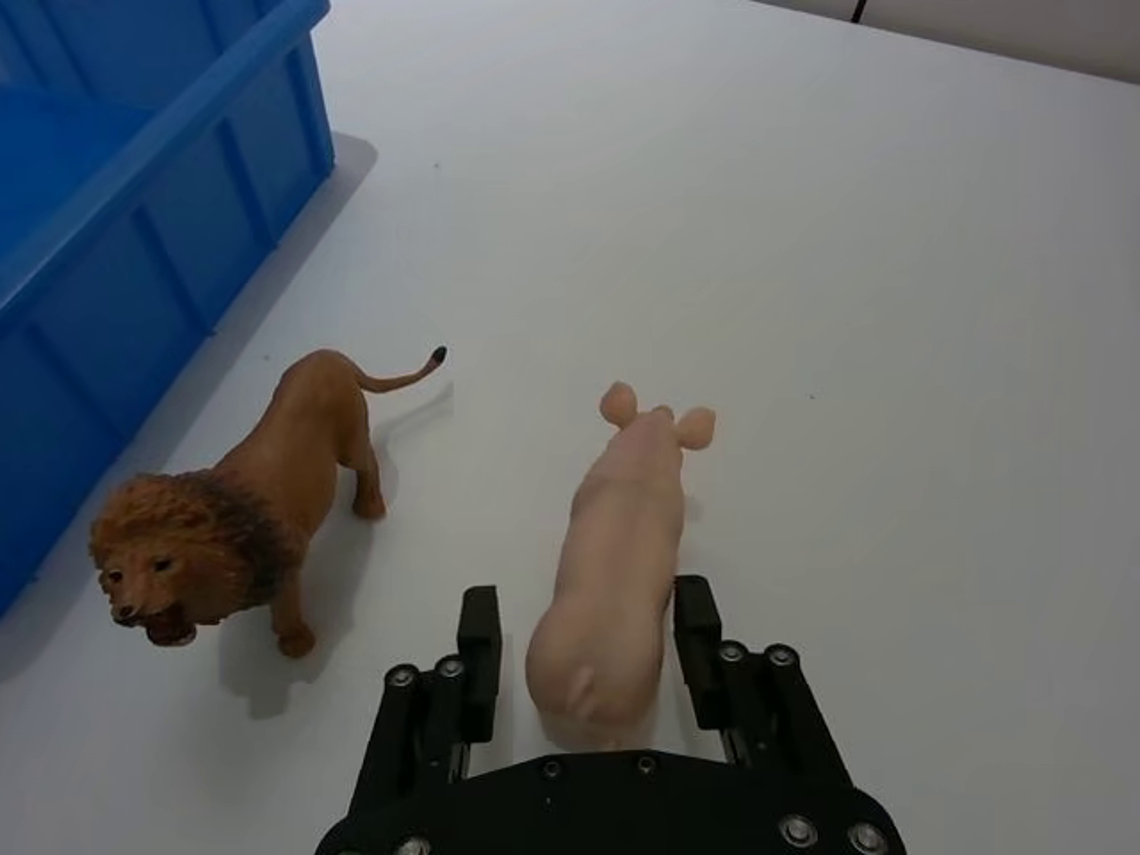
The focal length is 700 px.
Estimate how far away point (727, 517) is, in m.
0.221
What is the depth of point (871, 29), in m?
0.406
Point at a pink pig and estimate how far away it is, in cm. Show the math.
Pixel: (620, 535)
Edges: (559, 558), (673, 583)
Size in the image = sqrt((673 - 559)**2 + (583 - 558)**2) = 117 px
Physical size ~ 2.8 cm
Depth = focal length * physical size / size in the image = 700 * 2.8 / 117 = 16.8 cm
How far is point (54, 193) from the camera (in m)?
0.280
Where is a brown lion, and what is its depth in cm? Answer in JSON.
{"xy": [252, 510], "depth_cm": 14.7}
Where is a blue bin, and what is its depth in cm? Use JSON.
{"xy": [127, 230], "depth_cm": 19.3}
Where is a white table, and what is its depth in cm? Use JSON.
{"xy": [855, 266], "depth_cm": 29.5}
